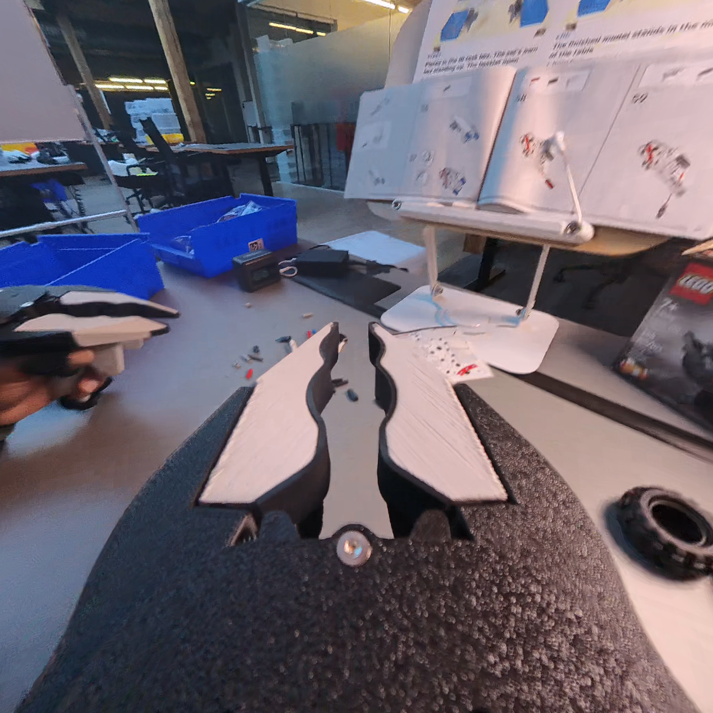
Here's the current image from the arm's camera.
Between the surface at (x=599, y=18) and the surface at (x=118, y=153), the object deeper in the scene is the surface at (x=118, y=153).
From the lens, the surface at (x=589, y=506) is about 9.4 inches away.
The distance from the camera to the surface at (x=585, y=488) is 9.8 inches.
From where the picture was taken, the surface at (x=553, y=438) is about 11.4 inches away.
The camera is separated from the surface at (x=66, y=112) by 67.5 inches.
